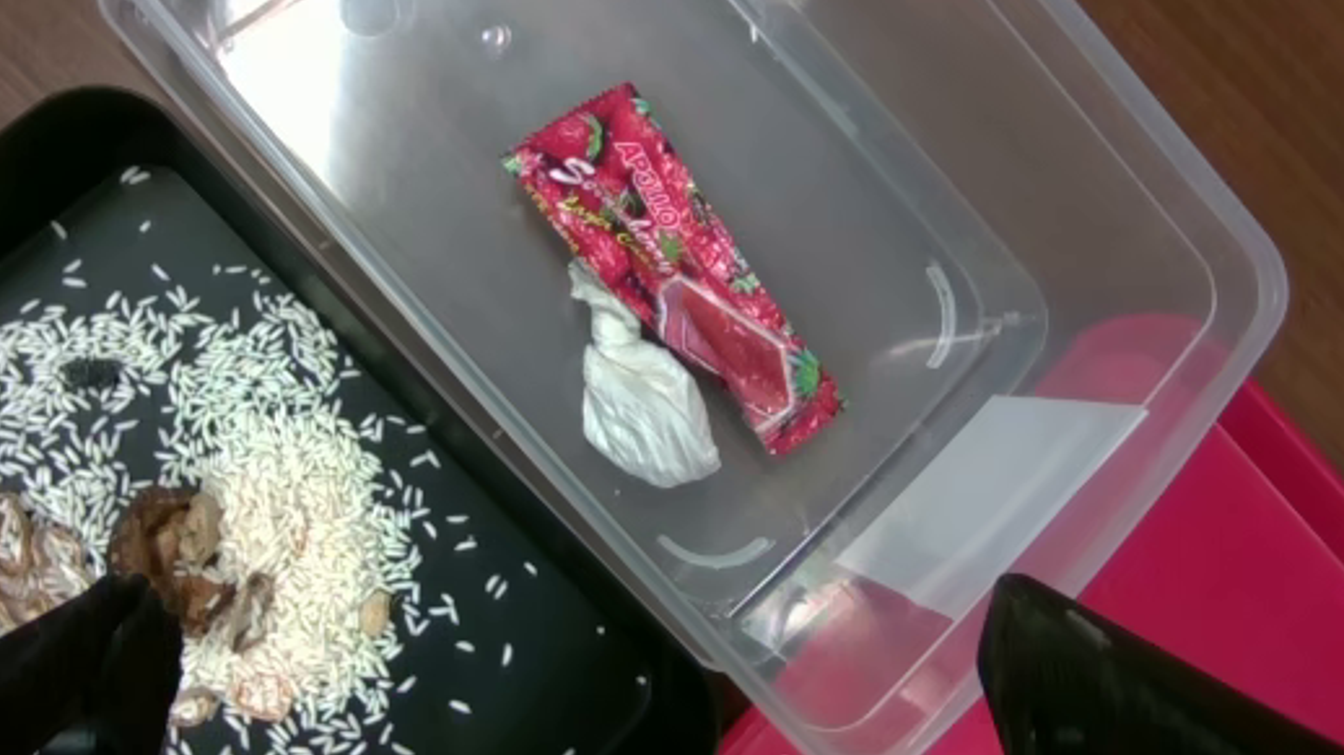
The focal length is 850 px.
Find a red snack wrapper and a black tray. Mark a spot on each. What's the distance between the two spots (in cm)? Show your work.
Red snack wrapper: at (598, 167), depth ~ 28.0 cm
Black tray: at (598, 694), depth ~ 27.7 cm
Difference in the image plane ~ 17.4 cm
Depth difference = 28.0 - 27.7 = 0.3 cm
Straight-line distance = sqrt(difference in the image plane**2 + depth difference**2) = sqrt(17.4**2 + 0.3**2) = 17.4 cm
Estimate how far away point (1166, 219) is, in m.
0.237
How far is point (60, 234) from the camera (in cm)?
26.5
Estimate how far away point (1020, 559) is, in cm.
20.9
